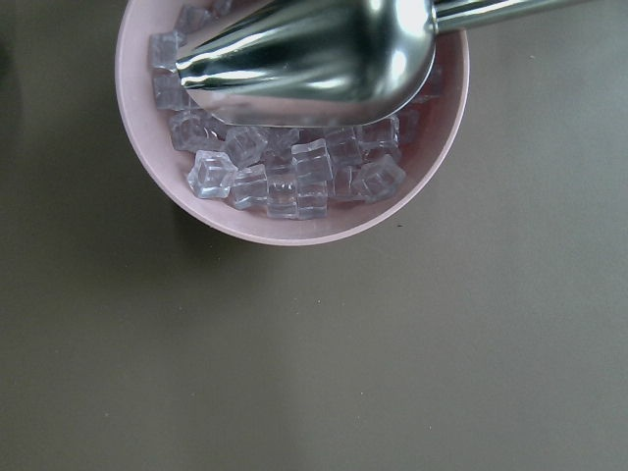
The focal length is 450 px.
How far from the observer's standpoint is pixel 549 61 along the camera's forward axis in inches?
13.72

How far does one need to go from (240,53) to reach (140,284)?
197mm

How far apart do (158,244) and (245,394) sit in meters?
0.136

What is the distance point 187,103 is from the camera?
0.944ft

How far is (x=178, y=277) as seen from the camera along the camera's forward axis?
35.5 centimetres

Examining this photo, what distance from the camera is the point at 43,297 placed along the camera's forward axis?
0.357m

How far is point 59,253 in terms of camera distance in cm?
35.6

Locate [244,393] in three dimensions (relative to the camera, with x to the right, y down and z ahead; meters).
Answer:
(-0.055, 0.125, 0.356)

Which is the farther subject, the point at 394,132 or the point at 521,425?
the point at 521,425

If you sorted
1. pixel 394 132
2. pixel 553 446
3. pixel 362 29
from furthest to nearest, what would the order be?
pixel 553 446, pixel 394 132, pixel 362 29

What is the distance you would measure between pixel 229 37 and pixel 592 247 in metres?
0.304

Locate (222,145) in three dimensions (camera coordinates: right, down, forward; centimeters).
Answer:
(-6.0, -5.7, 29.2)

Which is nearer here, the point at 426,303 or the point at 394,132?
the point at 394,132

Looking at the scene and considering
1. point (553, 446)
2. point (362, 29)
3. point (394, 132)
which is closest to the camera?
point (362, 29)

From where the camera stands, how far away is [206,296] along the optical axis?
0.355 m

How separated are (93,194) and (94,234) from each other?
0.031 m

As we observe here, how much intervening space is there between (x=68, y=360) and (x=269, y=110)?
0.256 metres

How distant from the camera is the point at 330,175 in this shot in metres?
0.295

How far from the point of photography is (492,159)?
35.0 cm

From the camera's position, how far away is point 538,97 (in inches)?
13.74

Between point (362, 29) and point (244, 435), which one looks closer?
point (362, 29)

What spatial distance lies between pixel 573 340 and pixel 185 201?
12.03 inches

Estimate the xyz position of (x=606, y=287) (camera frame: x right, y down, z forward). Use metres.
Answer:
(0.225, 0.042, 0.350)
